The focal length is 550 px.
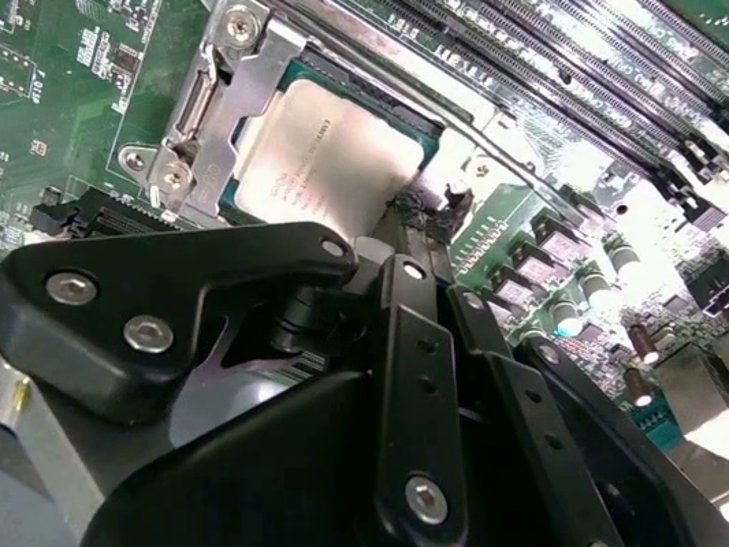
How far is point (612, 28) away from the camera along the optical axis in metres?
0.12

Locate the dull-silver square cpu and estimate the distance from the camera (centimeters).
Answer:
[319,163], 14.2 centimeters

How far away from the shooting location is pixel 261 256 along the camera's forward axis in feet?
0.32

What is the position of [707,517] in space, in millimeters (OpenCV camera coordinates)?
(55, 39, 85)

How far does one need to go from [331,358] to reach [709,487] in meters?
0.15

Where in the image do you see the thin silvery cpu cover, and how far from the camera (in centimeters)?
(215, 79), 13.2 centimeters

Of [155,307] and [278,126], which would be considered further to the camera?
[278,126]

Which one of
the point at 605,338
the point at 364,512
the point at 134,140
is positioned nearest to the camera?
the point at 364,512

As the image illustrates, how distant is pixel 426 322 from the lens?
0.323ft

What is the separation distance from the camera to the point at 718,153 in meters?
0.13

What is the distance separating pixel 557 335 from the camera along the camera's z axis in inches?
7.26

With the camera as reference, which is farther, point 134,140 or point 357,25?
point 134,140

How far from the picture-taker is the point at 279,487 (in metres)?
0.06

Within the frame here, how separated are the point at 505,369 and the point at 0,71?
0.476 feet

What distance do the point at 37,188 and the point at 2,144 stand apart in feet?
0.05

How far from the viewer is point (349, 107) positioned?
133 millimetres

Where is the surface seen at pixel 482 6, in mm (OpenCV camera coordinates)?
(27, -61, 122)

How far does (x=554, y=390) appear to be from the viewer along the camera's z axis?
0.11 m
